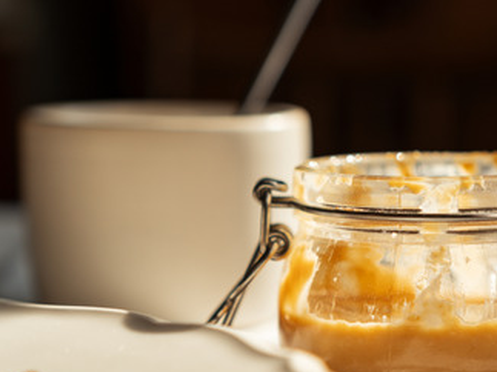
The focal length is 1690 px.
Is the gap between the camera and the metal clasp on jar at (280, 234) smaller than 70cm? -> yep
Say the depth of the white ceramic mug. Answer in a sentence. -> The white ceramic mug sits about 51.2cm away.
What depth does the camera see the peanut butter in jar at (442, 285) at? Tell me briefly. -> 42.3cm or so.
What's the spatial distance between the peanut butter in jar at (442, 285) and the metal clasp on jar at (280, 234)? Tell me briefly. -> Roughly 5.6cm.
